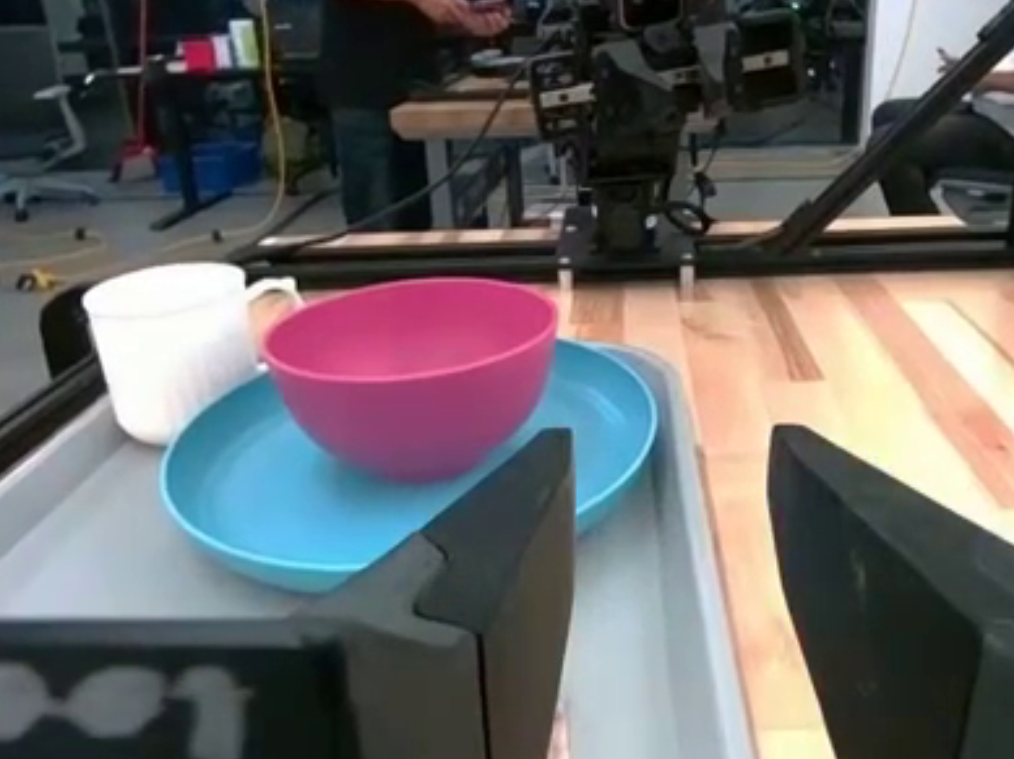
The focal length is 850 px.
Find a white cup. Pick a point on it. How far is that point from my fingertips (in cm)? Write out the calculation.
Where the fingertips would meet: at (682, 464), depth: about 11.0 cm
White cup: at (170, 309), depth: about 47.4 cm
Ahead = object depth - fingertip depth = 47.4 - 11.0 = 36.4 cm
Right of the fingertips: about -25.5 cm
Down from the fingertips: about -2.4 cm
Distance = sqrt(ahead^2 + right^2 + down^2) = sqrt(36.4^2 + (-25.5)^2 + (-2.4)^2) = 44.5 cm
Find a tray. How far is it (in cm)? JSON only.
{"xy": [61, 549], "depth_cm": 43.6}
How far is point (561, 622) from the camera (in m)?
0.092
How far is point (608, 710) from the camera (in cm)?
31.7
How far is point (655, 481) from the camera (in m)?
0.445
